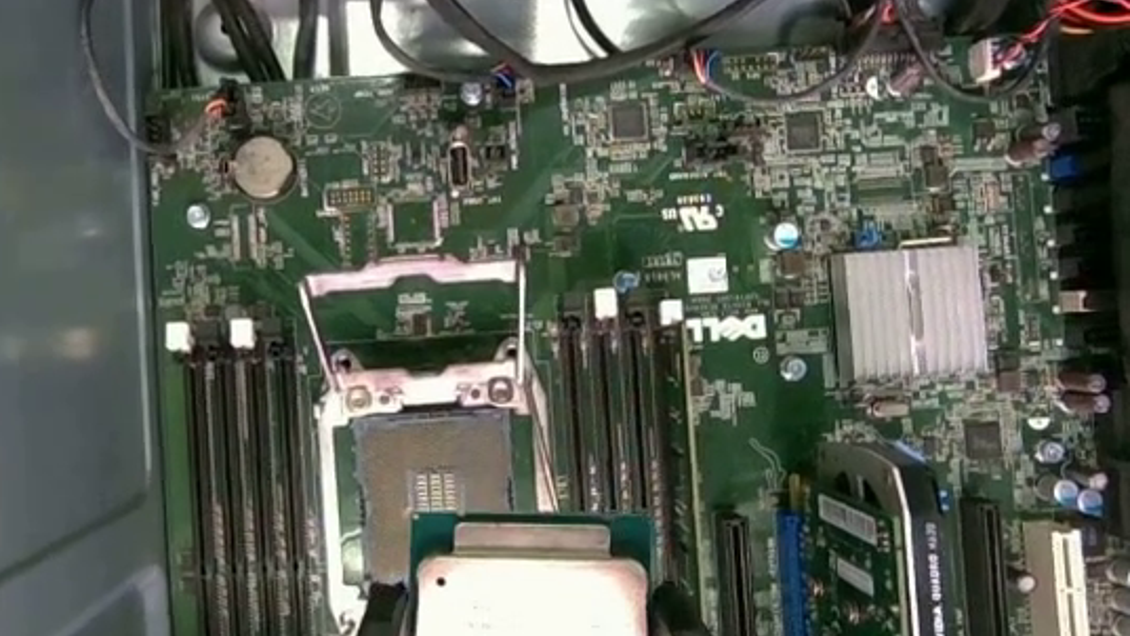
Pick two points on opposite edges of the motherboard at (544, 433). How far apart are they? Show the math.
True size ≈ 30.6 cm
Endpoints: (162, 447), (1098, 413)
Size in the image = √((1098 − 162)² + (447 − 413)²) = 937 px
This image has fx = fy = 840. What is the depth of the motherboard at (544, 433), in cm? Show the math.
Distance from the camera = focal length × true size / size in the image = 840 × 30.6 / 937 = 27.4 cm
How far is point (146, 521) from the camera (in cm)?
26.5
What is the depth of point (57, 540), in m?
0.209
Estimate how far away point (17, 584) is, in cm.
19.0
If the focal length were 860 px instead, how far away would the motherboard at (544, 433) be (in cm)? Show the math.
Distance from the camera = focal length × true size / size in the image = 860 × 30.6 / 937 = 28.1 cm
